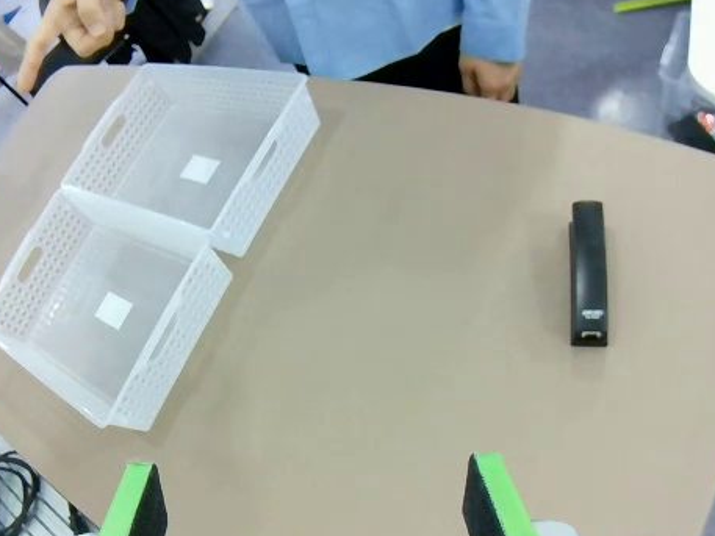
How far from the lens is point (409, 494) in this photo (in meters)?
0.444

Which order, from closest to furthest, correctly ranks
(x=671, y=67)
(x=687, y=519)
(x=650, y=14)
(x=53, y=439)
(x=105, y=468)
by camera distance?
(x=687, y=519), (x=105, y=468), (x=53, y=439), (x=671, y=67), (x=650, y=14)

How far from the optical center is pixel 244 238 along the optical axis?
603 mm

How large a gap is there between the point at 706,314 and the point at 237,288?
46.2 cm

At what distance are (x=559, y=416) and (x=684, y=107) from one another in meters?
1.519

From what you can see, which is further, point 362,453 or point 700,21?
point 700,21

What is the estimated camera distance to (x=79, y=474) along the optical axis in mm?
550

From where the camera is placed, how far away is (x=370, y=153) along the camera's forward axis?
618mm

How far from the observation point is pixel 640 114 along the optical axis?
5.159ft

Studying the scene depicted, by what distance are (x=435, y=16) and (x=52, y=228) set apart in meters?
0.568

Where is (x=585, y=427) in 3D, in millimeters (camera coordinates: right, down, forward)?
(188, 126, 425)

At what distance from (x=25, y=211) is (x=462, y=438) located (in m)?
0.747

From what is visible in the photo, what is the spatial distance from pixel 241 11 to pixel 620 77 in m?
1.708

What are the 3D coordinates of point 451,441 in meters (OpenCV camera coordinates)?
(0.080, 0.143, 0.454)

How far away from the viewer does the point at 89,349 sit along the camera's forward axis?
622mm

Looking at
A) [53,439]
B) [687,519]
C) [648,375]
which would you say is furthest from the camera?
[53,439]

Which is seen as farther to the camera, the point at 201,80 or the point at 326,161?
the point at 201,80

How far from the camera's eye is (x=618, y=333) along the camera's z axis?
44.9cm

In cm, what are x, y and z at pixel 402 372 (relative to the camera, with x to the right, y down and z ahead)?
(4.1, 9.2, 49.5)

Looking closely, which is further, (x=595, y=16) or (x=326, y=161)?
(x=595, y=16)

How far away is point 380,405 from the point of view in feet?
1.598

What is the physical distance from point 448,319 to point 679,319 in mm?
209

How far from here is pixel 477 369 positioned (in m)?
0.475
